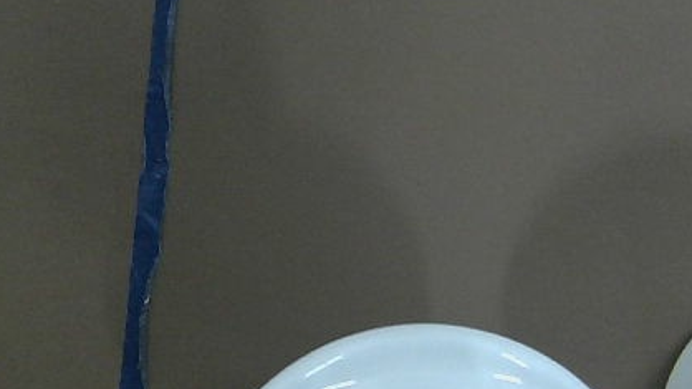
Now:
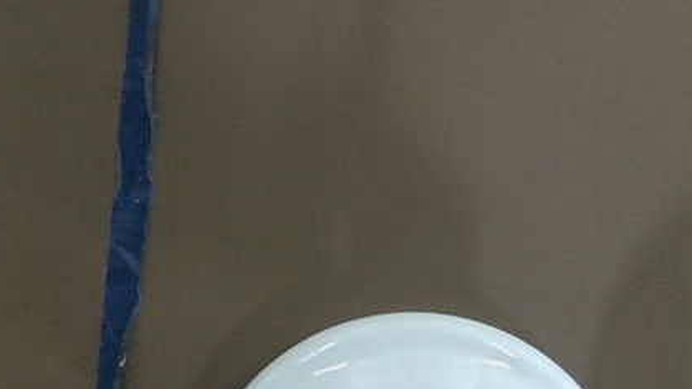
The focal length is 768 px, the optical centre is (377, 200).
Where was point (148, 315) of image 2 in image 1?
[166, 265]
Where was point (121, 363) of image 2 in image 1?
[146, 301]
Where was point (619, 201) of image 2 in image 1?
[519, 171]
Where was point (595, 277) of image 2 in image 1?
[502, 229]
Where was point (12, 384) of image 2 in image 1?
[61, 321]
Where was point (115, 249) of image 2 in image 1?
[141, 214]
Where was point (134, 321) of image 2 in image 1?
[156, 270]
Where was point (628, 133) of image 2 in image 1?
[523, 121]
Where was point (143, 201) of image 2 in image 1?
[162, 176]
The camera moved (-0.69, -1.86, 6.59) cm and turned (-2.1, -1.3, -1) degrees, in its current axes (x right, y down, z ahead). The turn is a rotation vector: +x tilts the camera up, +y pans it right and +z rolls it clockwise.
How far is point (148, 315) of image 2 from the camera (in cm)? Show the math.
Match in image 1: (166, 265)
Lens distortion: small
Corrected for the turn = (166, 265) rotated by (2.1, 1.3, 1) degrees = (184, 233)
Shift in y = 233 - 315 = -82 px
Pixels from centre = 233 - 200 = 33 px
Depth = (focal length × move down - pixels from centre × move ahead) / shift = (768 × (-1.86) - 33 × 6.59) / (-82) = (-1428.48 - 217.47) / (-82) = -1645.95 / (-82) = 20.1 cm
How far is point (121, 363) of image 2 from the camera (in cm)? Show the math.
Match in image 1: (146, 301)
Lens distortion: small
Corrected for the turn = (146, 301) rotated by (2.1, 1.3, 1) degrees = (164, 268)
Shift in y = 268 - 363 = -95 px
Pixels from centre = 268 - 200 = 68 px
Depth = (focal length × move down - pixels from centre × move ahead) / shift = (768 × (-1.86) - 68 × 6.59) / (-95) = (-1428.48 - 448.12) / (-95) = -1876.6 / (-95) = 19.8 cm
